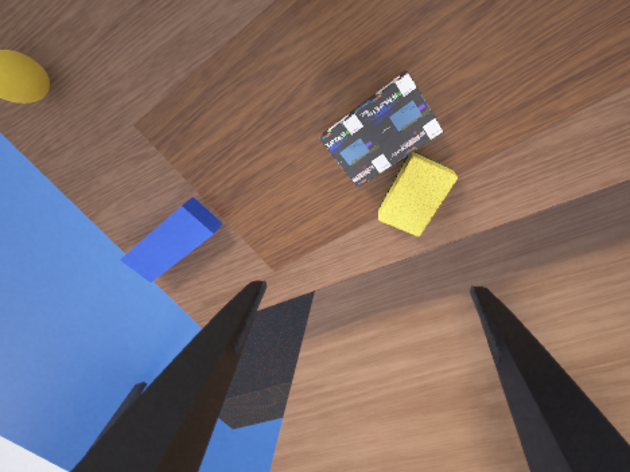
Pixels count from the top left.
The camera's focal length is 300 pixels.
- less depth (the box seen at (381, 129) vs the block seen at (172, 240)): The box
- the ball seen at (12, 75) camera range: 37 cm
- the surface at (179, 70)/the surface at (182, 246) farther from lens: The surface at (182, 246)
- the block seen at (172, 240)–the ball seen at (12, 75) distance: 25 cm
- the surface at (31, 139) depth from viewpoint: 47 cm
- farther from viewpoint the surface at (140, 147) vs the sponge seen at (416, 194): The surface at (140, 147)
